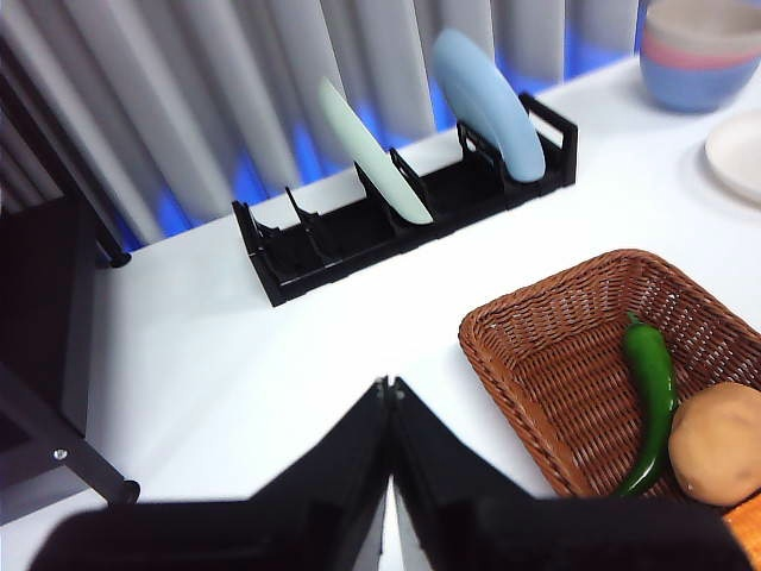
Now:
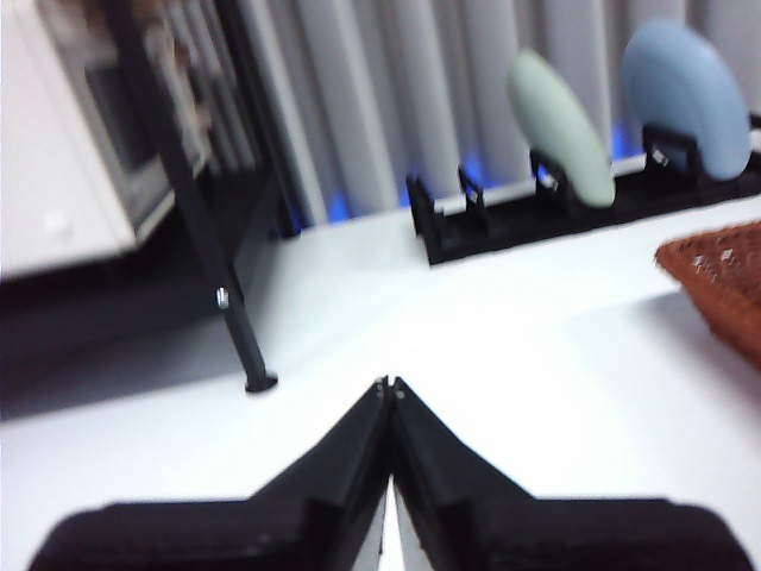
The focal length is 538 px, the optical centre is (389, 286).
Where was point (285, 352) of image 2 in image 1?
[141, 443]
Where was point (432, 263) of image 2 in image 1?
[273, 305]
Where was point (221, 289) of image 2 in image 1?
[59, 451]
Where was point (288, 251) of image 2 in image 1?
[121, 282]
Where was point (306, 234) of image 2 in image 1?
[138, 257]
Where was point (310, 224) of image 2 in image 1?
[141, 244]
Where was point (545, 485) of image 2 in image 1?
out of view
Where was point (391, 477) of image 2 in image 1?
on the gripper
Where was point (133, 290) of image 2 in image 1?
out of view
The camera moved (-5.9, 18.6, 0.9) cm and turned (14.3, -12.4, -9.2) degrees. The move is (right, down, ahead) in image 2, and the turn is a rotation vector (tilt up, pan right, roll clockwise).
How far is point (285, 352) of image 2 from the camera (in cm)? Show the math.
In image 1: (141, 443)
Lens distortion: small
Corrected for the turn = (141, 443) rotated by (-14.3, 12.4, 9.2) degrees = (222, 548)
Disparity in y = 548 - 352 = 196 px
Pixels from centre = 548 - 286 = 262 px
Depth = (focal length · move down - pixels from centre · move ahead) / disparity = (538 · 18.6 - 262 · 0.9) / 196 = (10006.8 - 235.8) / 196 = 9771 / 196 = 49.9 cm
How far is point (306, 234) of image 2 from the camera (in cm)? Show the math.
In image 1: (138, 257)
Lens distortion: small
Corrected for the turn = (138, 257) rotated by (-14.3, 12.4, 9.2) degrees = (264, 361)
Disparity in y = 361 - 234 = 127 px
Pixels from centre = 361 - 286 = 75 px
Depth = (focal length · move down - pixels from centre · move ahead) / disparity = (538 · 18.6 - 75 · 0.9) / 127 = (10006.8 - 67.5) / 127 = 9939.3 / 127 = 78.3 cm
